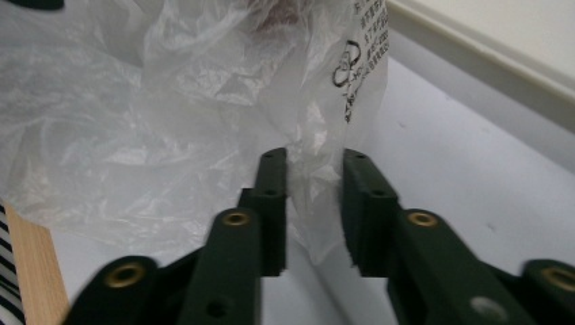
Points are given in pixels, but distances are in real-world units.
### How long would a straight line from the spot at pixel [322, 167] to the spot at pixel [487, 152] be?
~3.1 inches

### How long would a straight line from the spot at pixel [473, 132] to the spot at pixel [64, 201] be?
~7.2 inches

### How long would a straight line from the spot at pixel [411, 224] to the spot at pixel [53, 197] be?
~5.8 inches

### Report the depth value at the spot at pixel [322, 167].
~3.7 inches

